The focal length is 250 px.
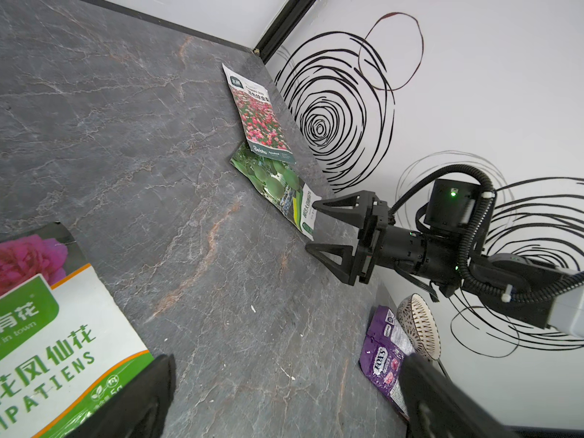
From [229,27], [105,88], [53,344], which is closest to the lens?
[53,344]

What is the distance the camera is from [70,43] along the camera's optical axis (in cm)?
24.6

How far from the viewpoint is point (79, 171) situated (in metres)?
0.208

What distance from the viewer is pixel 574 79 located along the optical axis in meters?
0.377

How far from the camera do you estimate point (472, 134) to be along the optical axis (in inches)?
17.84

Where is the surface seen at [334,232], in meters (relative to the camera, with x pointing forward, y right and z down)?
(0.486, 0.083, 0.025)

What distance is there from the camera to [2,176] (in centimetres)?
17.2

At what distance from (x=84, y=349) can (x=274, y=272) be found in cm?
20.3

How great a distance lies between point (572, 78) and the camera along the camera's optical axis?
378 millimetres

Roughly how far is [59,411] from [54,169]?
0.543 feet

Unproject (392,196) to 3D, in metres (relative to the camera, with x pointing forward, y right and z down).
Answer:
(0.552, 0.222, -0.045)

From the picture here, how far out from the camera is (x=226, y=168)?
1.108 feet

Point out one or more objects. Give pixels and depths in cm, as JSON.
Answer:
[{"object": "green-fruit seed packet", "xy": [272, 181], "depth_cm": 40.0}]

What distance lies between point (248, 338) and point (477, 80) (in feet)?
1.733

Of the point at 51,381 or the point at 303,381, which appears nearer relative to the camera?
the point at 51,381

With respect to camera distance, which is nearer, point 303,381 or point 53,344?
point 53,344

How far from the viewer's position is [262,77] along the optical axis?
51.8 centimetres

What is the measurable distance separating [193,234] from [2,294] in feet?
0.457
